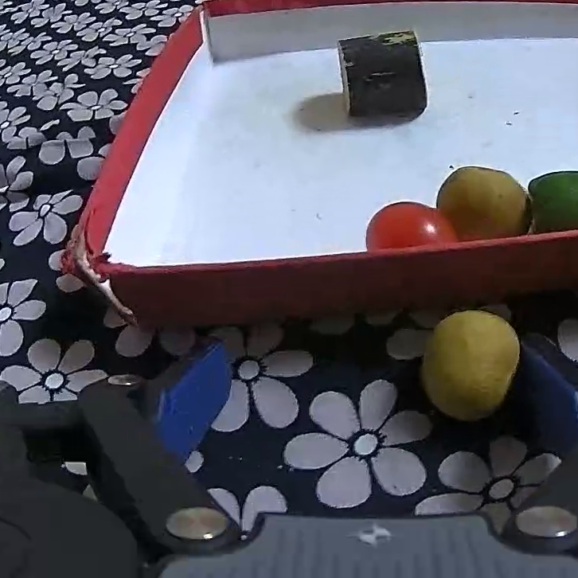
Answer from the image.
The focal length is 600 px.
1. How much jaw opening does the yellow-green round fruit at (x=474, y=349) require?
Options: 0.045 m | 0.012 m | 0.006 m | 0.023 m
0.023 m
2. Let me know the depth of the yellow-green round fruit at (x=474, y=349).
Options: 0.073 m | 0.038 m | 0.140 m | 0.020 m
0.140 m
